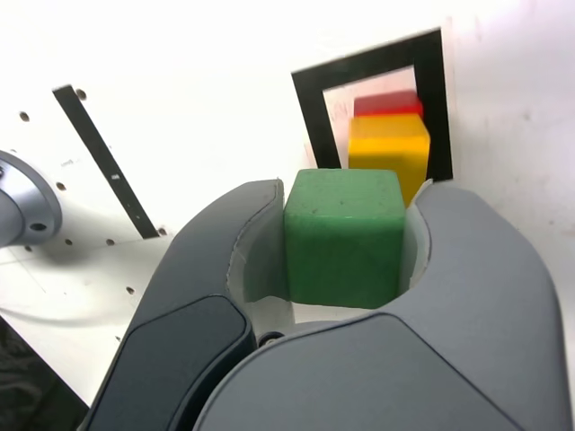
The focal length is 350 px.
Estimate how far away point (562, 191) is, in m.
0.25
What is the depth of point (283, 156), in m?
0.28
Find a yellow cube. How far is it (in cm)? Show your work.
Pixel: (389, 157)
Edge pixels: (349, 159), (427, 159)
Apparent span = 427 - 349 = 78 px
Physical span ~ 3.9 cm
Distance from the camera = focal length * physical span / apparent span = 350 * 3.9 / 78 = 17.5 cm
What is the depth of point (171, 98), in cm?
26.5
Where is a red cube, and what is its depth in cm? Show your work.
Pixel: (387, 103)
Edge pixels: (354, 102), (420, 102)
Apparent span = 420 - 354 = 66 px
Physical span ~ 4.4 cm
Distance from the camera = focal length * physical span / apparent span = 350 * 4.4 / 66 = 23.3 cm
